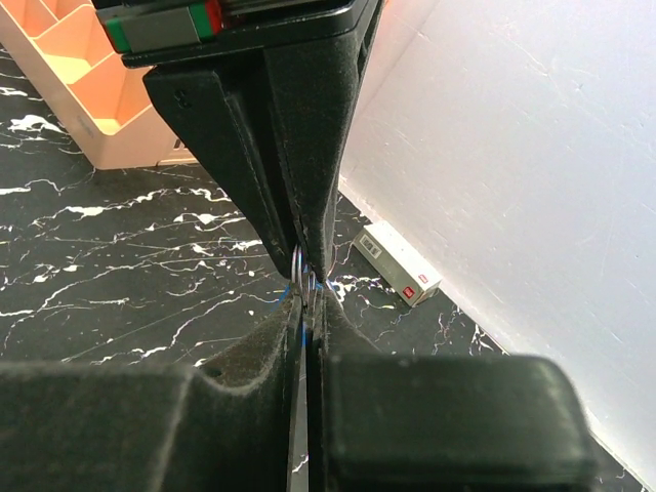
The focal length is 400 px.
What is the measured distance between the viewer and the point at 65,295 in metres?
0.29

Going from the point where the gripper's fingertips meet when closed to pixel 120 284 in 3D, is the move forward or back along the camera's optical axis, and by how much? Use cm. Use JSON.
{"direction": "forward", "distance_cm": 16.9}

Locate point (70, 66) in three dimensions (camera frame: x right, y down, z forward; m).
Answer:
(-0.292, -0.207, 0.450)

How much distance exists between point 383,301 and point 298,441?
0.22 metres

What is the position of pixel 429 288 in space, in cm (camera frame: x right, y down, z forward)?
(12.5, 4.8, 49.7)

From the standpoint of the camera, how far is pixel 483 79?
511mm

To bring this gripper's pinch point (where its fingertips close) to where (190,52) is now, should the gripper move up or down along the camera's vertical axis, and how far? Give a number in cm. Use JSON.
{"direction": "up", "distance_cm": 6.4}

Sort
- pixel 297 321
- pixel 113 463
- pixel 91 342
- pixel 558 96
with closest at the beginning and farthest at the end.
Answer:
pixel 113 463 < pixel 297 321 < pixel 91 342 < pixel 558 96

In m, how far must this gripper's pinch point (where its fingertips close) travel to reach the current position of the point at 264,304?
0.24

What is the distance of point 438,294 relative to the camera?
556mm

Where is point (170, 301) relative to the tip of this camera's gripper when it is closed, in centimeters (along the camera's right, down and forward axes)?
(-12.2, 2.6, 18.1)

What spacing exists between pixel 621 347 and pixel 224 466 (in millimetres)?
592

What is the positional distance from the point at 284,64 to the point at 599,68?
0.49 metres

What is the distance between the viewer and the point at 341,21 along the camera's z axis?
0.286 ft

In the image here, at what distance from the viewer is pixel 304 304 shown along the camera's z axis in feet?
0.45

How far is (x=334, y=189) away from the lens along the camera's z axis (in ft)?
0.41

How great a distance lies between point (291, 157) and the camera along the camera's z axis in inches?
4.38

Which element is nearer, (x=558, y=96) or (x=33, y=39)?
(x=33, y=39)

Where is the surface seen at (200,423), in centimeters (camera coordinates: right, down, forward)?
(-1.2, 1.7, 3.9)

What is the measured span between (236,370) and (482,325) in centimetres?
54.4

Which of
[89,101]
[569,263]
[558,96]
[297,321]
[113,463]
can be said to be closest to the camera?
[113,463]

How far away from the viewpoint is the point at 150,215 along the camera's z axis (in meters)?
0.39

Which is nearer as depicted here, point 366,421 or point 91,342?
point 366,421

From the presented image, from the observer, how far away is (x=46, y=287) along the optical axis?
0.29 metres

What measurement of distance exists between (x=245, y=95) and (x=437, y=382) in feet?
0.32

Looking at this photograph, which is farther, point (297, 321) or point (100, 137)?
point (100, 137)

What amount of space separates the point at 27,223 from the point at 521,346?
577 millimetres
